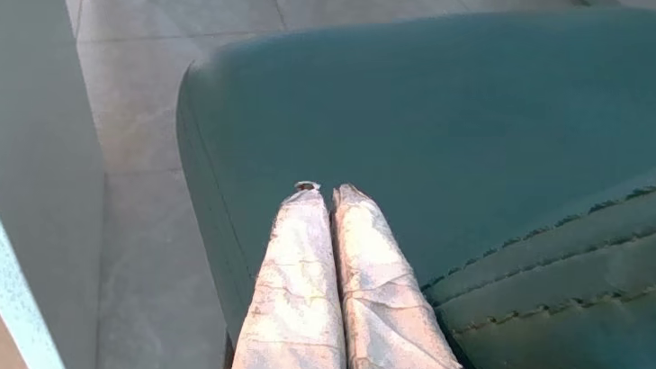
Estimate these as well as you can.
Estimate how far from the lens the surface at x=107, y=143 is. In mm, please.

Roughly 1313 millimetres from the viewpoint.

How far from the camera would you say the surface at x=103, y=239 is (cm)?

About 108.8 centimetres.

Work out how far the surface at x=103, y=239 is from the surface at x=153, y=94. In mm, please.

They're about 517 millimetres apart.

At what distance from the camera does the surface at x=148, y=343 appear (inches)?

I'd estimate 36.4 inches.

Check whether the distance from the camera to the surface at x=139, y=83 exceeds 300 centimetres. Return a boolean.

false

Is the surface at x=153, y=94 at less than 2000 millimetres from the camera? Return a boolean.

true

